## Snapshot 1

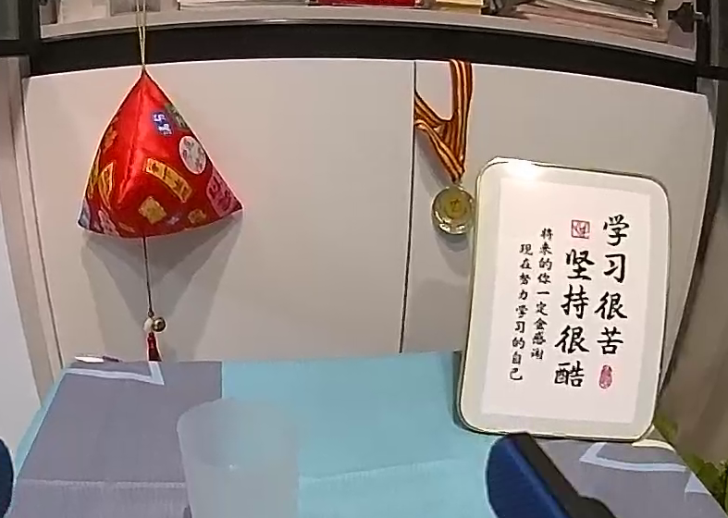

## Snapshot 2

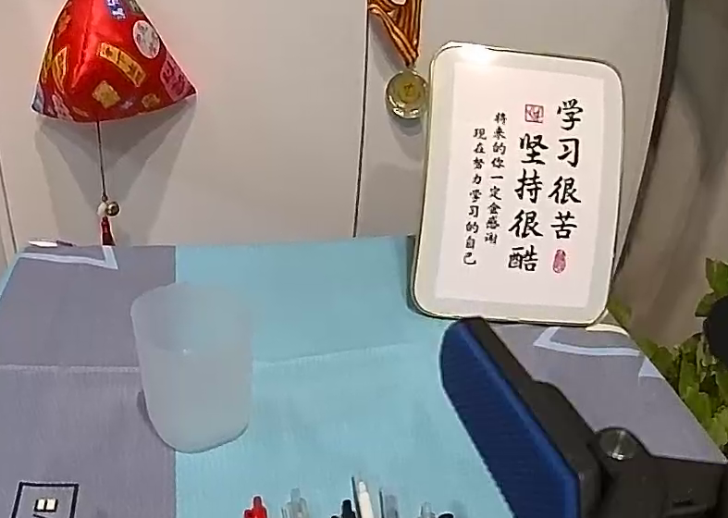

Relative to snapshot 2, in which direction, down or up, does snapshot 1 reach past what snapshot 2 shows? up
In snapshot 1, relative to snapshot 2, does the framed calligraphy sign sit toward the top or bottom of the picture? bottom
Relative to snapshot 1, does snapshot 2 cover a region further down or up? down
